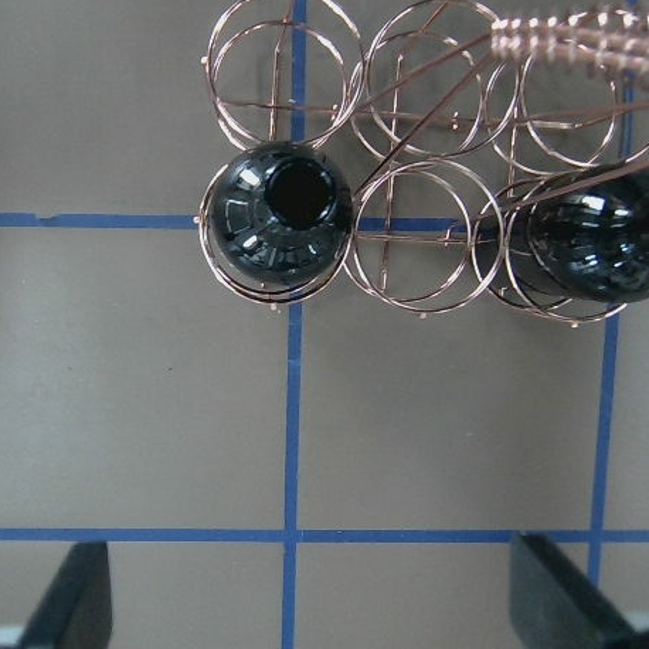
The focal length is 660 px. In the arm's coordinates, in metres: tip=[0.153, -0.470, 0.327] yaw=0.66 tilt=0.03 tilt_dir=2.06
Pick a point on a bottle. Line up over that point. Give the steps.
Bottle: pixel (279, 210)
Going straight down, the gripper lands at: (272, 361)
Error right in the picture ≈ -0.003 m
Error up in the picture ≈ 0.089 m
Picture right, in the arm's axes = (cos(yaw), sin(yaw)) = (cos(0.66), sin(0.66)) = (0.790, 0.613)
Picture up, in the arm's axes = (-sin(yaw), cos(yaw)) = (-0.613, 0.790)
Move = error right · picture right + error up · picture up = -0.003 · (0.790, 0.613) + 0.089 · (-0.613, 0.790) = (-0.057, 0.068) m
New position = tip + move = (0.153, -0.470) + (-0.057, 0.068) = (0.096, -0.402) m
Length of the move = √((-0.057)² + 0.068²) = 0.089 m
Lined up to begin with (within 0.02 m)? 0.089 ≥ 0.02, so no
